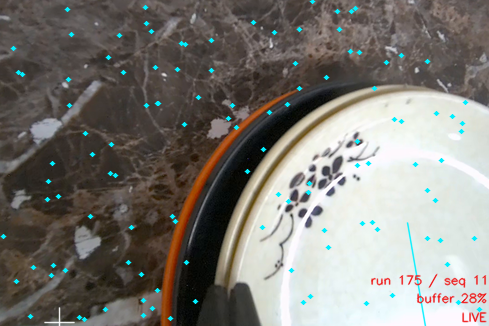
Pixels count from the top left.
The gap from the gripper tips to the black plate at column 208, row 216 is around 2.6 cm.
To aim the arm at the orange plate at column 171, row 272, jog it 1.7 cm to the left and 0.4 cm up.
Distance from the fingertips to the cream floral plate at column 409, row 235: 8.6 cm.
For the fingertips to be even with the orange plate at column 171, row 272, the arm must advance 0.9 cm.
